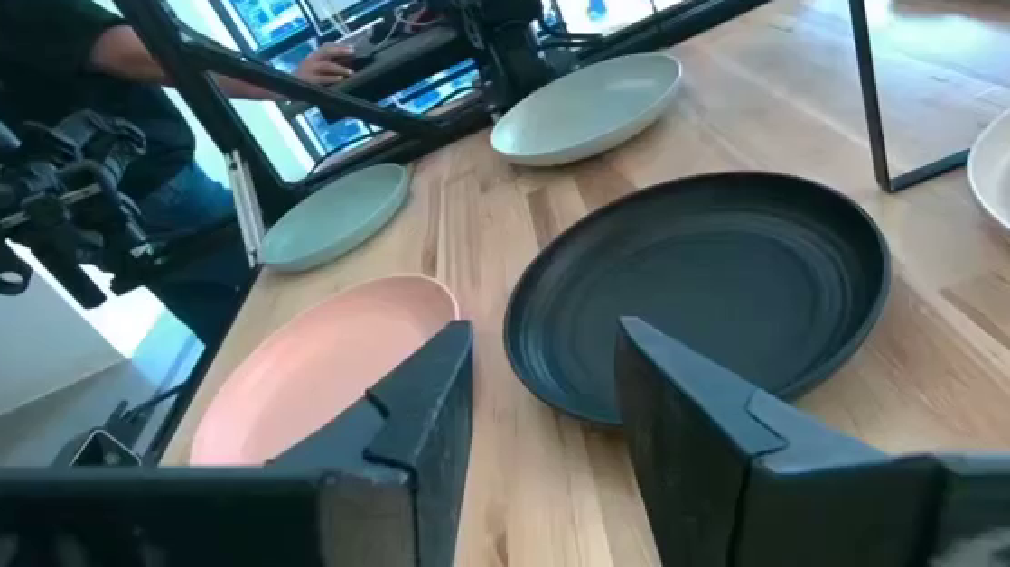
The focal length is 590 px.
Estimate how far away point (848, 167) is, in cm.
36.8
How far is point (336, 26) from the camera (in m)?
3.25
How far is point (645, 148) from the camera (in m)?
0.50
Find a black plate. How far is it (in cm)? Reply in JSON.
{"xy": [738, 257], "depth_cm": 33.8}
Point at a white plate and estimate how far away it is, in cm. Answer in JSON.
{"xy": [580, 116], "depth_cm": 61.8}
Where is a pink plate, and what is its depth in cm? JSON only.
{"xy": [311, 369], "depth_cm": 44.9}
